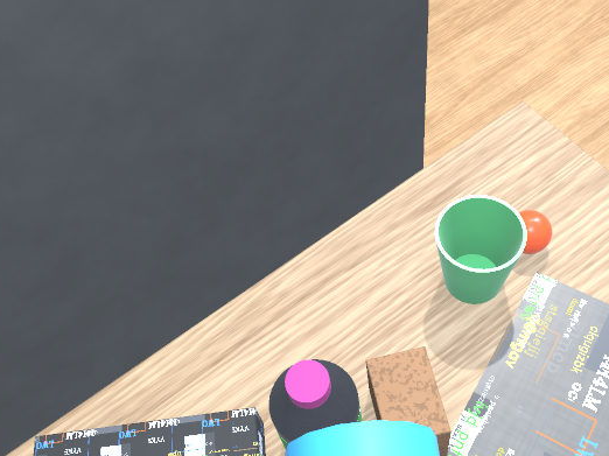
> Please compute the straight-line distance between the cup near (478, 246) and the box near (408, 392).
17.7cm
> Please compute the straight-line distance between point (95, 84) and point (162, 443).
30.1cm
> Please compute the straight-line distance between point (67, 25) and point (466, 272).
36.7cm
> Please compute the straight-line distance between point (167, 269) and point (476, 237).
38.8cm
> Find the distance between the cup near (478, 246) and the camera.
69.4cm
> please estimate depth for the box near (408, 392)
57.7cm
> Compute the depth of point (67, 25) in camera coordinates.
60.1cm
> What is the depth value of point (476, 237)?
68.5cm
